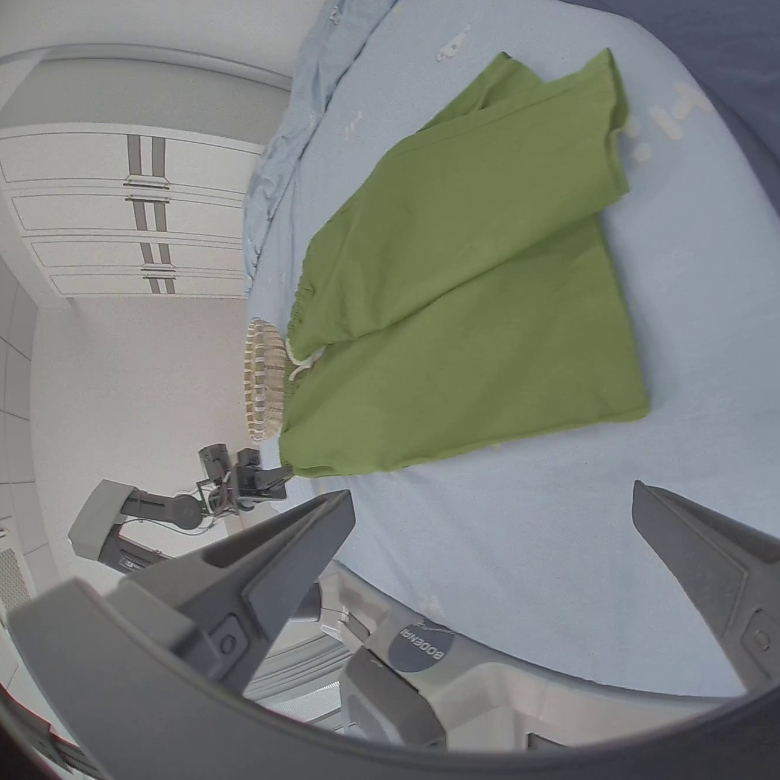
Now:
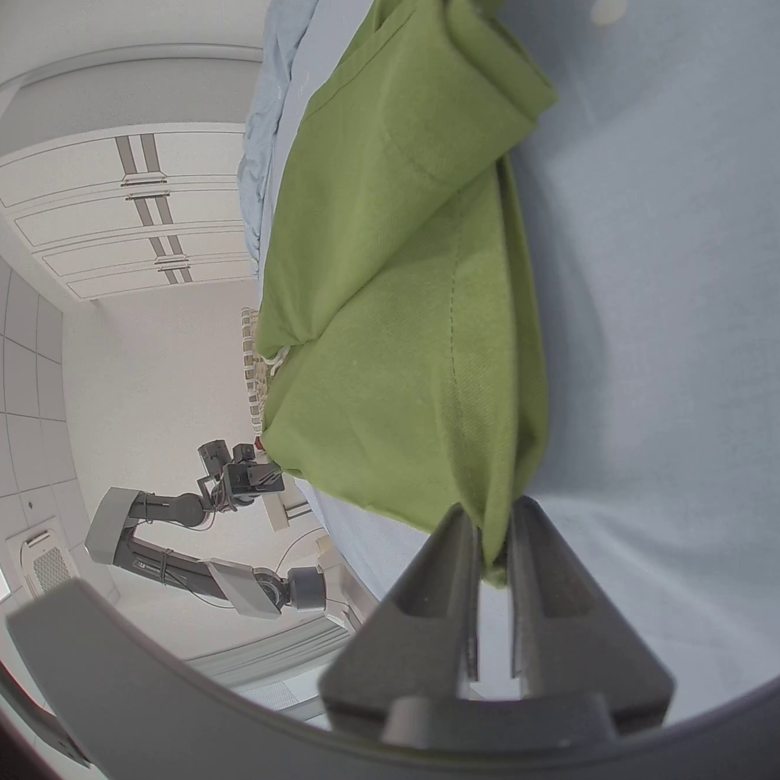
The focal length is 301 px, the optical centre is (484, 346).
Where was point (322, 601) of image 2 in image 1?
[317, 611]
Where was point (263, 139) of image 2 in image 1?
[285, 161]
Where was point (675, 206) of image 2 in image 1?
[663, 249]
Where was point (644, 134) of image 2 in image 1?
[651, 218]
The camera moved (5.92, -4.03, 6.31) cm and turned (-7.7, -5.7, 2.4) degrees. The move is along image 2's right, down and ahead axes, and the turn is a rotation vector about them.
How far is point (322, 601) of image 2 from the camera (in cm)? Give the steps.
Same point in image 1: (317, 611)
Lens distortion: too large to triangulate
Estimated depth ≈ 39.3 cm
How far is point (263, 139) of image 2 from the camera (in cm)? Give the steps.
Same point in image 1: (285, 161)
Lens distortion: too large to triangulate
Estimated depth ≈ 53.9 cm
